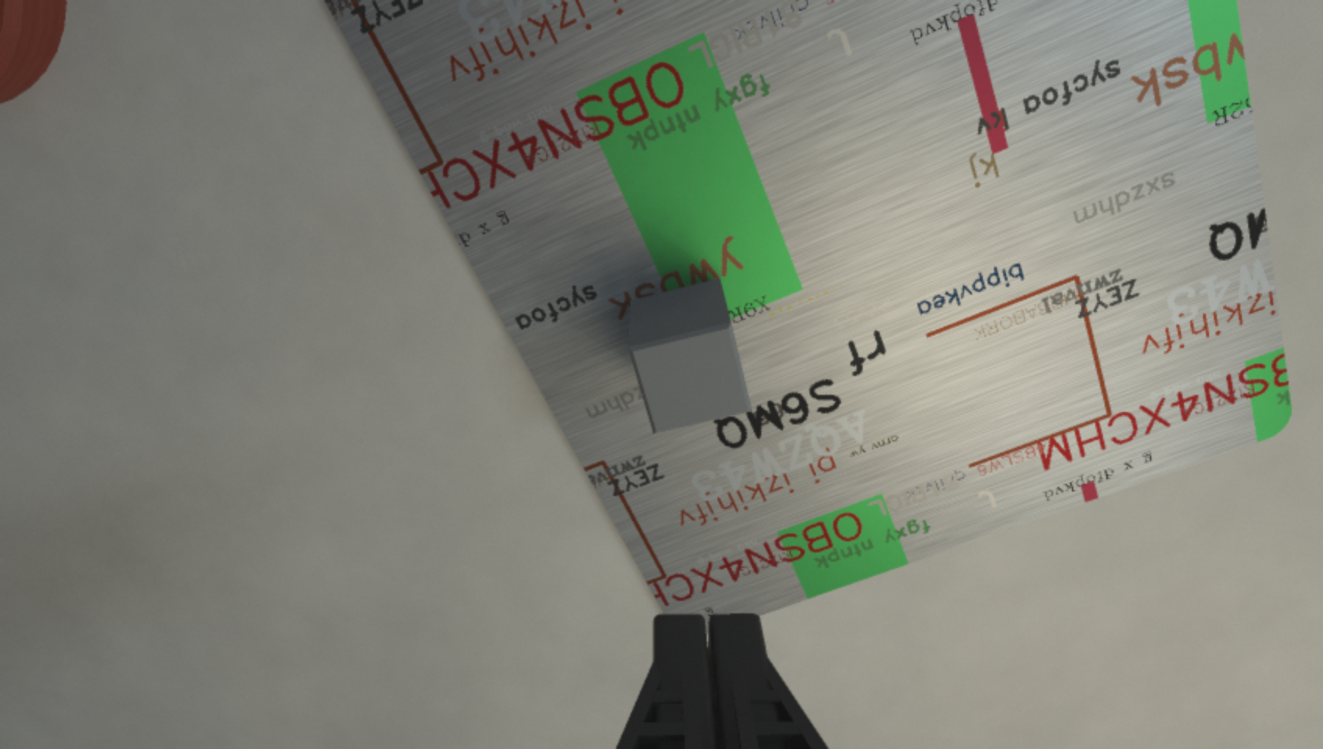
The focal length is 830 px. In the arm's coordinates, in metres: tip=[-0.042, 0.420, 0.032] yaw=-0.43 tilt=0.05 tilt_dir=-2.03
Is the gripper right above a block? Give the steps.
Block: at (687, 356)
Going straight down, the gripper lands at: (682, 380)
Offset right in the picture ≈ 0.002 m
Offset up in the picture ≈ 0.008 m
Picture right, in the arm's axes = (cos(yaw), sin(yaw)) = (cos(-0.43), sin(-0.43)) = (0.909, -0.417)
Picture up, in the arm's axes = (-sin(yaw), cos(yaw)) = (0.417, 0.909)
Move = offset right · picture right + offset up · picture up = 0.002 · (0.909, -0.417) + 0.008 · (0.417, 0.909) = (0.005, 0.006) m
New position = tip + move = (-0.042, 0.420) + (0.005, 0.006) = (-0.037, 0.426) m
Distance to move = √(0.005² + 0.006²) = 0.008 m
Lined up (within 0.02 m)? 0.008 < 0.02, so yes
